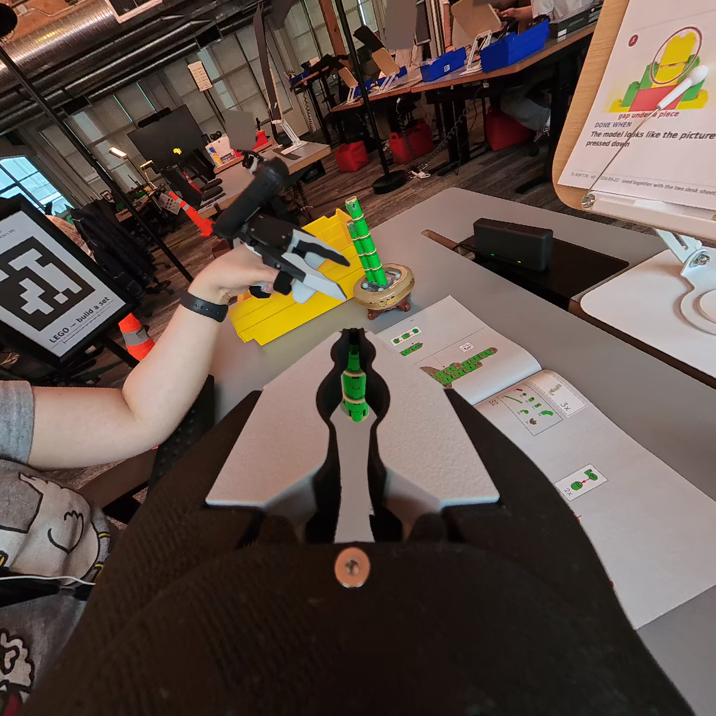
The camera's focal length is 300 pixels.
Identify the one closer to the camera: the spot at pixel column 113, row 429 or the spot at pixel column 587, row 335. The spot at pixel column 587, row 335 sits closer.
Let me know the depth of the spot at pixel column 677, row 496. Looks like 8.8 inches.
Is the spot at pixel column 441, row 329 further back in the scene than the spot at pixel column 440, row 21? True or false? False
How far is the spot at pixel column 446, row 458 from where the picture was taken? It's roughly 2.9 inches from the lens.
